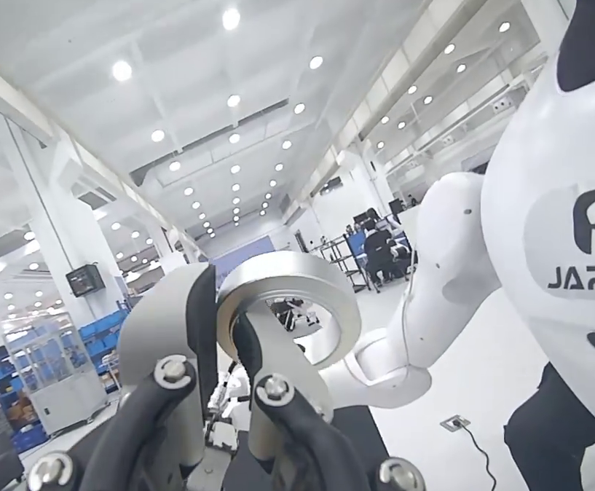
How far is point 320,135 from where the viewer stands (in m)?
8.900

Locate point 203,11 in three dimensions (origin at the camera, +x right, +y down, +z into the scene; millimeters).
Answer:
(-1396, -3500, 5445)

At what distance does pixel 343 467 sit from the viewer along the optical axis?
6.8 centimetres

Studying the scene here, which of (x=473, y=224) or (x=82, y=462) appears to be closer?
(x=82, y=462)

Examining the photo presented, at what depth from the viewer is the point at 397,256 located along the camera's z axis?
6.242 m

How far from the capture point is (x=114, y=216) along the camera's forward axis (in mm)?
7546

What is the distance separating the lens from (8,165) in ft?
17.859

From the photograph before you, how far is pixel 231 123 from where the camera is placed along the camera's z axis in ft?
26.277

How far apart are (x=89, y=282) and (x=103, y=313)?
663mm

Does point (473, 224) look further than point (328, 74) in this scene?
No

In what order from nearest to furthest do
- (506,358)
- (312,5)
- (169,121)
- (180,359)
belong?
1. (180,359)
2. (506,358)
3. (312,5)
4. (169,121)

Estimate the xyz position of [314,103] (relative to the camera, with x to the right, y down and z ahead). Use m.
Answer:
(0.337, -3.160, 8.510)

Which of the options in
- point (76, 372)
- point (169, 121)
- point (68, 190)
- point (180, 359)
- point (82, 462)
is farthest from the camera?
point (169, 121)

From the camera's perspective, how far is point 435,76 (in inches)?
325.25

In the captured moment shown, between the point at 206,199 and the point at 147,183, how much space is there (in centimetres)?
148.4

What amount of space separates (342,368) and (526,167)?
1.328ft

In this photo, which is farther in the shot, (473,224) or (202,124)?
(202,124)

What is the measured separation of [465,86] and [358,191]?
9.498 ft

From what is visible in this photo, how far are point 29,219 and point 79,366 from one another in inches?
121.64

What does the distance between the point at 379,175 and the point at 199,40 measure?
4.728 m

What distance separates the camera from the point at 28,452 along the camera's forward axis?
4441mm

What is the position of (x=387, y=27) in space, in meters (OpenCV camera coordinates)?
(1.686, -4.192, 7.678)

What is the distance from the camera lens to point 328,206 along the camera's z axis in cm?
835.5
